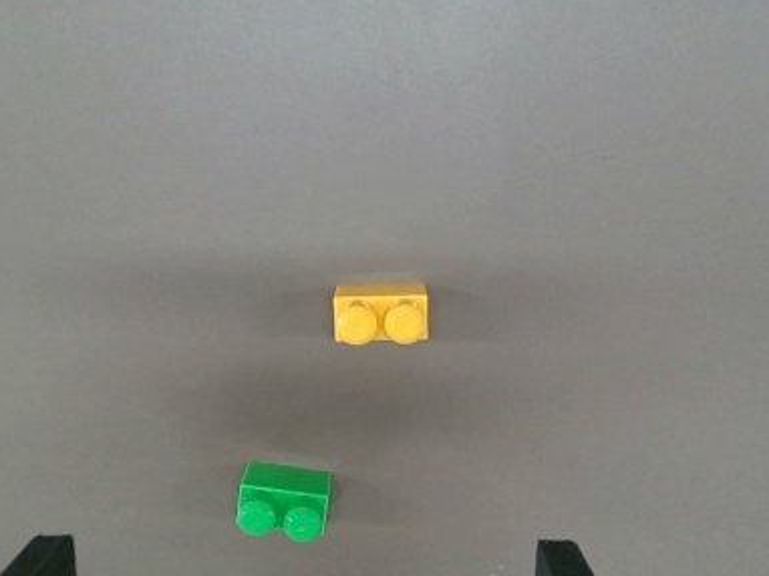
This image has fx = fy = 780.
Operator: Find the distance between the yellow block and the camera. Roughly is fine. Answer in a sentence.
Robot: I'd say 0.52 m.
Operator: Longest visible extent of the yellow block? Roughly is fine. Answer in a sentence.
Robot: It measures roughly 0.06 m.
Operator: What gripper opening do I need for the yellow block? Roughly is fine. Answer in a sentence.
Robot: I'd estimate 0.04 m.
